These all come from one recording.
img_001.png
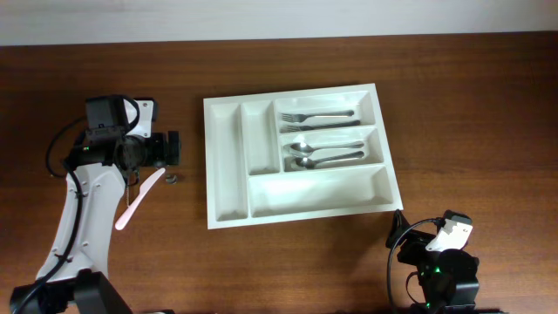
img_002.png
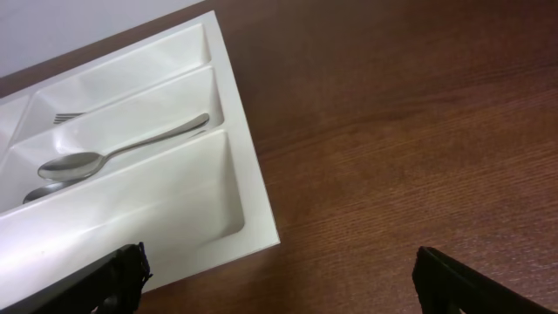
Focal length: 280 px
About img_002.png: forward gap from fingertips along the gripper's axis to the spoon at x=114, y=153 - 22 cm
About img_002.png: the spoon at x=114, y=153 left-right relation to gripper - Left
